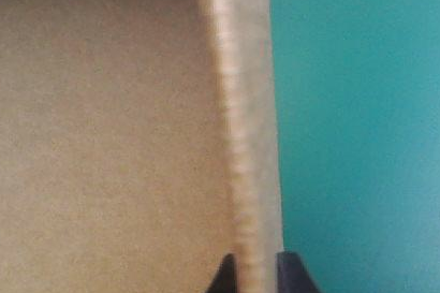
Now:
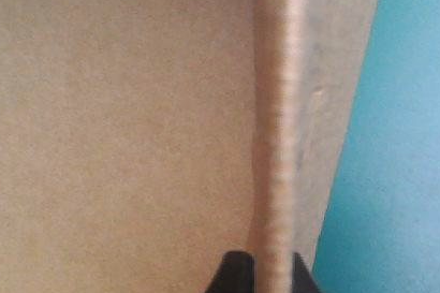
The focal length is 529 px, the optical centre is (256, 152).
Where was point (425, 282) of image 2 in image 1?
out of view
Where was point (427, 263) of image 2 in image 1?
out of view
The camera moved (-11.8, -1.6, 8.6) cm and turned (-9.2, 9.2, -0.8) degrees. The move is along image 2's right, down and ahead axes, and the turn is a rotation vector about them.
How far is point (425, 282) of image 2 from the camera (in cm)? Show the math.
Match in image 1: out of view, so can't triangulate
Depth ≈ 32.1 cm
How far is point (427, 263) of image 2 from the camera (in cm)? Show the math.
Match in image 1: out of view, so can't triangulate
Depth ≈ 32.4 cm
